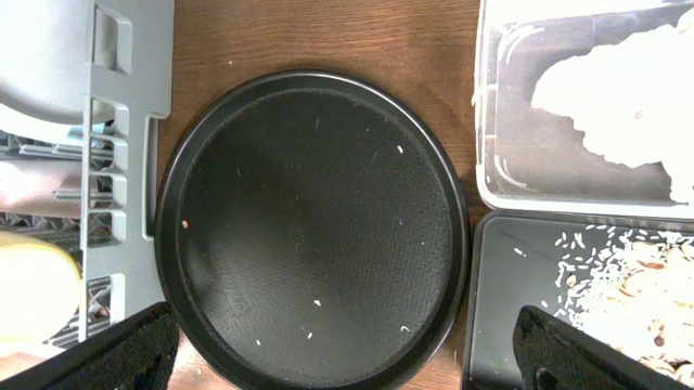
Operator: Distance of pixel [465, 353] from the lens?
Robot: 33.8 cm
Operator: is the white tissue wad located at [618, 98] further away than 50 cm from cam
Reply YES or NO.
Robot: NO
Operator: Give me the range from the camera to pixel [188, 315].
Robot: 42.4 cm
Operator: Distance of pixel [619, 256] from the lens?
Robot: 30.1 cm
Operator: If you stretched a string from pixel [256, 367] straight to the white tissue wad located at [618, 98], how long would it be?
Robot: 44.7 cm
